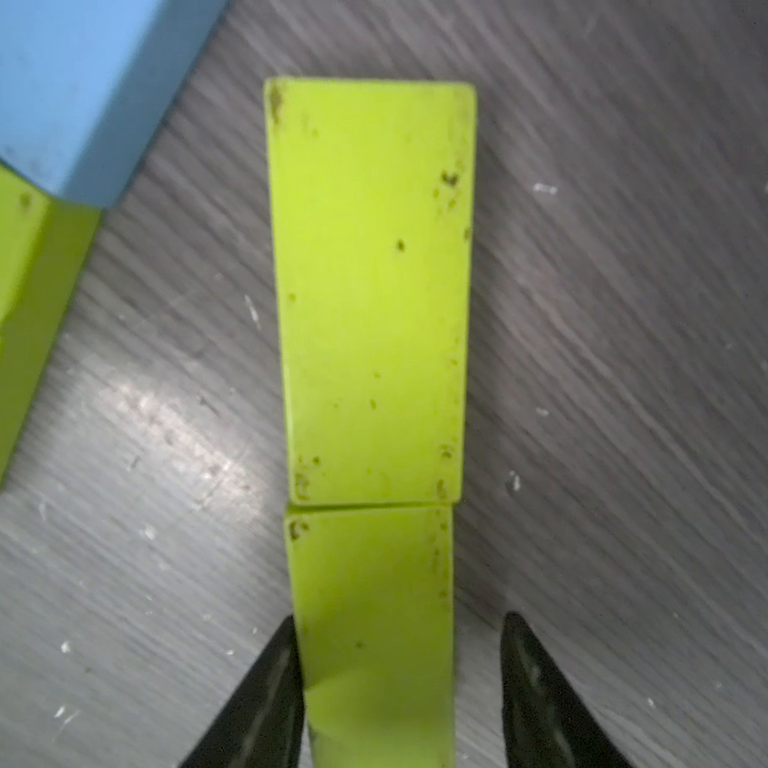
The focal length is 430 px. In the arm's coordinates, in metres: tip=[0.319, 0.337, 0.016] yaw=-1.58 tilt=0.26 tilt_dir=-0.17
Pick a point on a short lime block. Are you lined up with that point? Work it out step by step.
Short lime block: pixel (374, 585)
Spot straight below the gripper: (417, 632)
Error right in the picture ≈ -0.008 m
Error up in the picture ≈ 0.021 m
Picture right, in the arm's axes = (cos(yaw), sin(yaw)) = (cos(-1.58), sin(-1.58)) = (-0.009, -1.000)
Picture up, in the arm's axes = (-sin(yaw), cos(yaw)) = (1.000, -0.009)
Move = error right × picture right + error up × picture up = -0.008 × (-0.009, -1.000) + 0.021 × (1.000, -0.009) = (0.021, 0.008) m
New position = tip + move = (0.319, 0.337) + (0.021, 0.008) = (0.340, 0.345) m
Distance to move = √(0.021² + 0.008²) = 0.022 m
Lined up (within 0.02 m)? 0.022 ≥ 0.02, so no
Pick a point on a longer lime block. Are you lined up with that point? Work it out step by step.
Longer lime block: pixel (370, 285)
Spot straight below the gripper: (417, 632)
Error right in the picture ≈ -0.009 m
Error up in the picture ≈ 0.069 m
Picture right, in the arm's axes = (cos(yaw), sin(yaw)) = (cos(-1.58), sin(-1.58)) = (-0.009, -1.000)
Picture up, in the arm's axes = (-sin(yaw), cos(yaw)) = (1.000, -0.009)
Move = error right × picture right + error up × picture up = -0.009 × (-0.009, -1.000) + 0.069 × (1.000, -0.009) = (0.069, 0.008) m
New position = tip + move = (0.319, 0.337) + (0.069, 0.008) = (0.388, 0.345) m
Distance to move = √(0.069² + 0.008²) = 0.069 m
Lined up (within 0.02 m)? 0.069 ≥ 0.02, so no
